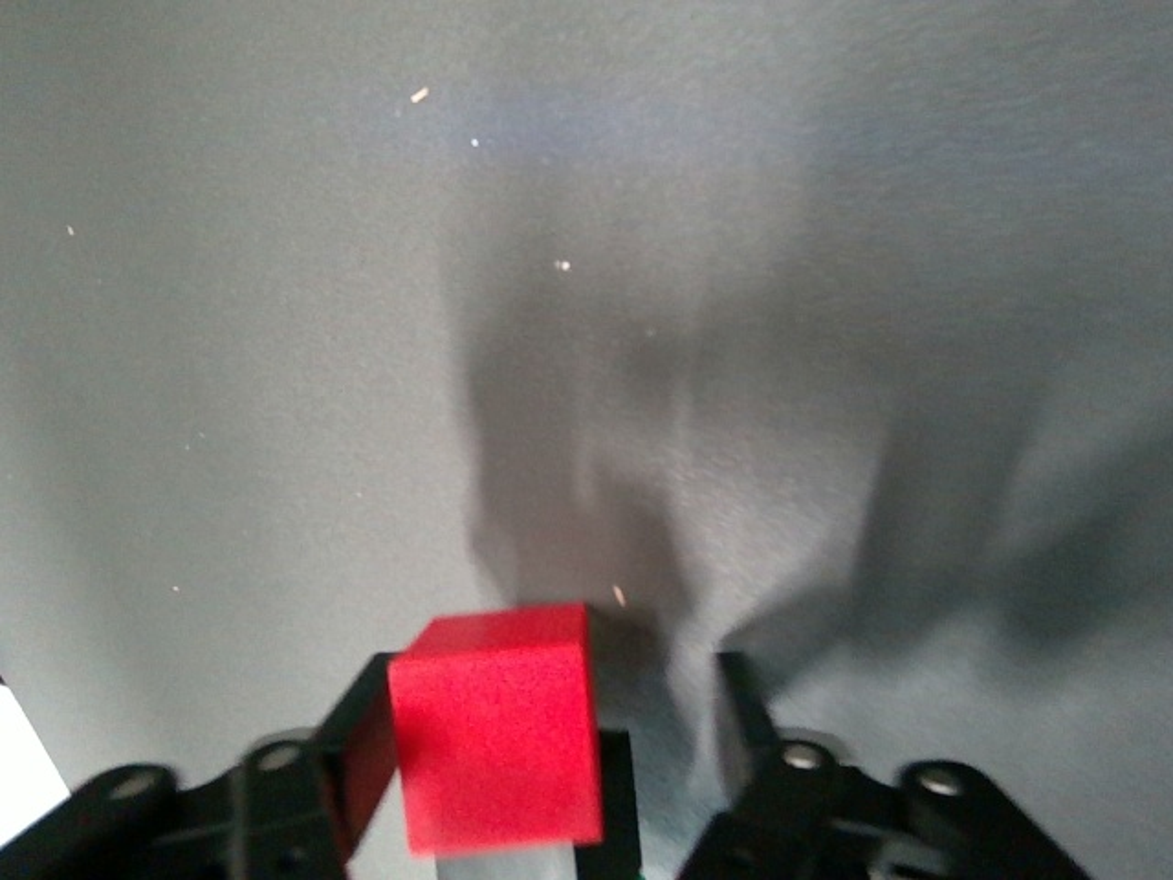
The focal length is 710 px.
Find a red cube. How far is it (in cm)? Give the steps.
Position in the image: (495, 750)
Edges: (395, 740), (593, 722)
Size in the image = sqrt((593 - 395)^2 + (740 - 722)^2) = 199 px
Physical size ≈ 3.5 cm
Distance = focal length * physical size / size in the image = 710 * 3.5 / 199 = 12.5 cm
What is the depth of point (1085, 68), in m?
0.084
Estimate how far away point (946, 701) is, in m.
0.130
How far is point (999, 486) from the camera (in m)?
0.109
